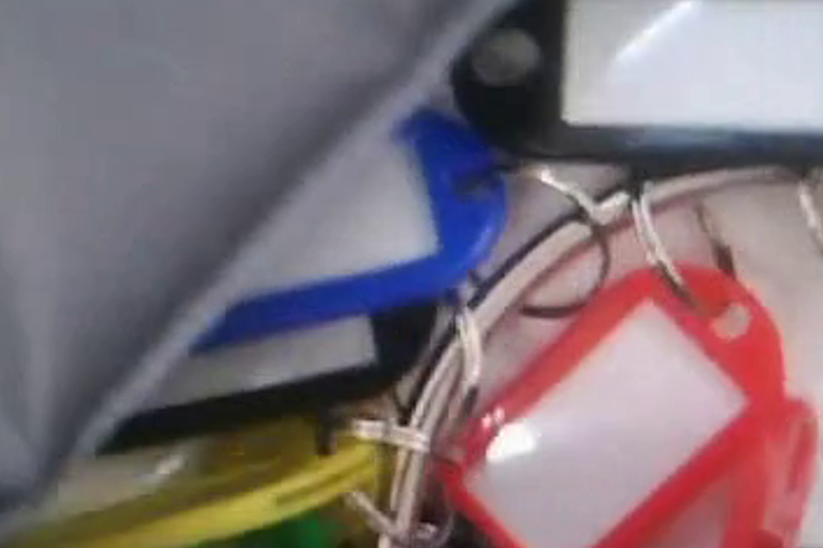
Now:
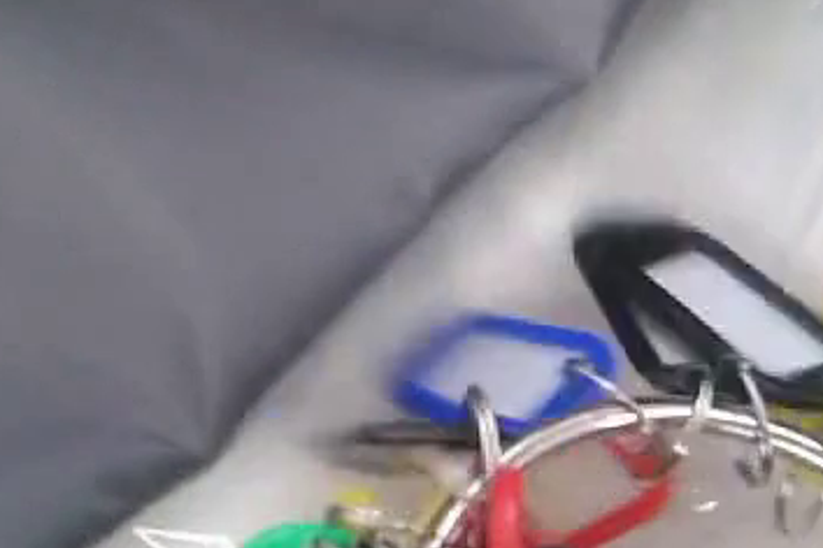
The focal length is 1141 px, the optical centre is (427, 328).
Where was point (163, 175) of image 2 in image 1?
out of view
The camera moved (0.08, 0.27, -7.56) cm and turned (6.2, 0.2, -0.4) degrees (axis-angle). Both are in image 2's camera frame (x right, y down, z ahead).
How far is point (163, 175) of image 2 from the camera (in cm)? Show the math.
In image 1: out of view, so can't triangulate
Depth by eye ≈ 17.9 cm
